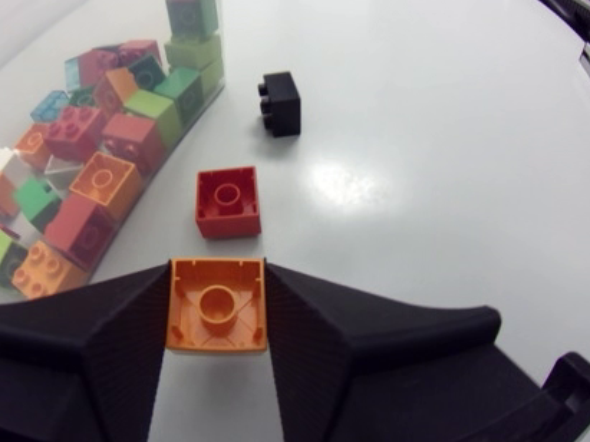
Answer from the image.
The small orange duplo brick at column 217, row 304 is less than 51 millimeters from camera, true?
nope

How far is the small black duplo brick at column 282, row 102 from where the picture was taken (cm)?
approx. 18.7 centimeters

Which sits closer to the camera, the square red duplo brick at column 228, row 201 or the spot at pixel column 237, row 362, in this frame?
the spot at pixel column 237, row 362

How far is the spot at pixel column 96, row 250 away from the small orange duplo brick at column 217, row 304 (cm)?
approx. 9.8 centimeters

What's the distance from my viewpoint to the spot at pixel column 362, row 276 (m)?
approx. 0.165 meters

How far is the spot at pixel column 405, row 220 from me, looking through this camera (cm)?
approx. 18.2 centimeters

